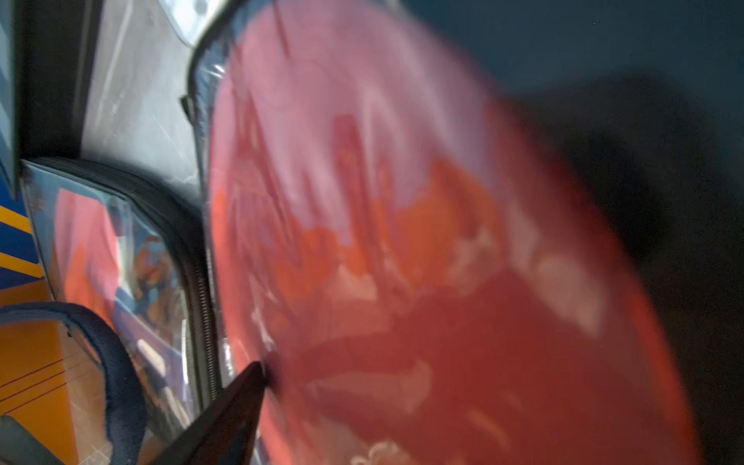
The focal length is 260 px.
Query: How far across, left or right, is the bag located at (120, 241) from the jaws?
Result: left by 170 millimeters
